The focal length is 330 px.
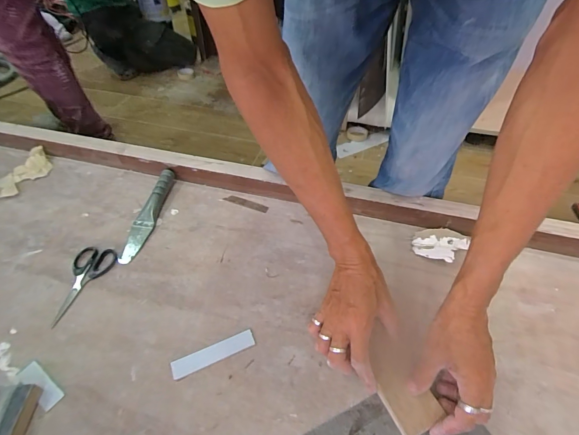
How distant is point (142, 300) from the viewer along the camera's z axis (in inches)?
19.10

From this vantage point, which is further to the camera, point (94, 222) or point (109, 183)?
point (109, 183)

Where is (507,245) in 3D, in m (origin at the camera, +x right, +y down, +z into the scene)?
(0.202, 0.026, 0.301)

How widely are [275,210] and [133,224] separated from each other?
9.76 inches

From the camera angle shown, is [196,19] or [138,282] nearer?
[138,282]

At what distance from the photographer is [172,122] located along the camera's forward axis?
1482 millimetres

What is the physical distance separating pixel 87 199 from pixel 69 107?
612mm

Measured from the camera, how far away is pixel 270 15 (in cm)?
29.1

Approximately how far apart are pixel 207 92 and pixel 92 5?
0.679 metres

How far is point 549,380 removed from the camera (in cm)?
40.7

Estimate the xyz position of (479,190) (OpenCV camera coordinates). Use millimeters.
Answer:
(701, -98, 1200)

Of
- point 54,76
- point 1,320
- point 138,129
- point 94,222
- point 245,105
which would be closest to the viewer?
point 245,105

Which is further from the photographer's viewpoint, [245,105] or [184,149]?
[184,149]

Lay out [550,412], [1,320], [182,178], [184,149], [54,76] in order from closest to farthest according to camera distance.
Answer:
[550,412], [1,320], [182,178], [54,76], [184,149]

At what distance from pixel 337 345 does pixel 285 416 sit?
10.2 centimetres

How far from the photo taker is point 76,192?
0.648 m

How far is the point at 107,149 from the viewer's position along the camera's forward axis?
668 millimetres

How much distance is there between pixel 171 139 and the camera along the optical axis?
1.341m

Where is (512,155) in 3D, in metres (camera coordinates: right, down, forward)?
(0.193, -0.054, 0.282)

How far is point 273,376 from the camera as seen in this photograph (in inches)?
16.40

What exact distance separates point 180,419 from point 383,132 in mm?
1274

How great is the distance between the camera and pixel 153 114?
5.153 feet

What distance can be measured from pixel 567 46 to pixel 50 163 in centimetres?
85.3
